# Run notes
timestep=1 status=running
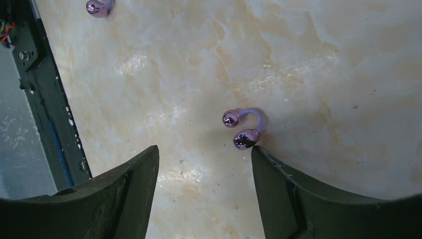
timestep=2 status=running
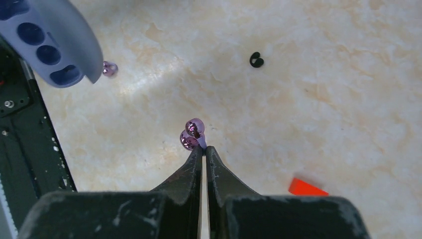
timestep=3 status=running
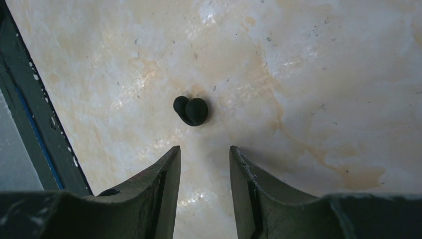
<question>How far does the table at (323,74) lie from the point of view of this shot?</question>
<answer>0.114 meters</answer>
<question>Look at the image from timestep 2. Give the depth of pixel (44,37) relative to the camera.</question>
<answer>0.131 meters</answer>
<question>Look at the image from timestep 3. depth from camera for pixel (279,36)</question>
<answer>0.122 meters</answer>
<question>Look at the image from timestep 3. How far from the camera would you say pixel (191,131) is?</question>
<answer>0.168 meters</answer>
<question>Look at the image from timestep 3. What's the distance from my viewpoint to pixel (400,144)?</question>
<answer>0.103 meters</answer>
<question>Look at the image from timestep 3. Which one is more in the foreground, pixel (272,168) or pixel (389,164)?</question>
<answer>pixel (389,164)</answer>
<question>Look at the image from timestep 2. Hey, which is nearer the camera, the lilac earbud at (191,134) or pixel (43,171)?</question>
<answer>the lilac earbud at (191,134)</answer>
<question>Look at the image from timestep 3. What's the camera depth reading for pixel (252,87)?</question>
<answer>0.136 meters</answer>
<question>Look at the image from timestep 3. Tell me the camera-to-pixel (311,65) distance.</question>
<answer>0.116 meters</answer>
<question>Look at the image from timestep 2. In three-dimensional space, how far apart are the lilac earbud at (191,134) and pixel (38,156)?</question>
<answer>0.396 meters</answer>
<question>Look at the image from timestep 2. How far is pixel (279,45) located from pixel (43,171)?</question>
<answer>0.480 meters</answer>
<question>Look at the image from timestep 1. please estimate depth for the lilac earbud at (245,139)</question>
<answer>0.146 meters</answer>
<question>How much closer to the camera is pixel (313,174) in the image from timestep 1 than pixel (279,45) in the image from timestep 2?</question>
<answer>0.246 meters</answer>
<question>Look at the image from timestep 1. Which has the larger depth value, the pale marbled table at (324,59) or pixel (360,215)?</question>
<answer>the pale marbled table at (324,59)</answer>
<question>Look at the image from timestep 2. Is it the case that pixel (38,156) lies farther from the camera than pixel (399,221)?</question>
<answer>yes</answer>
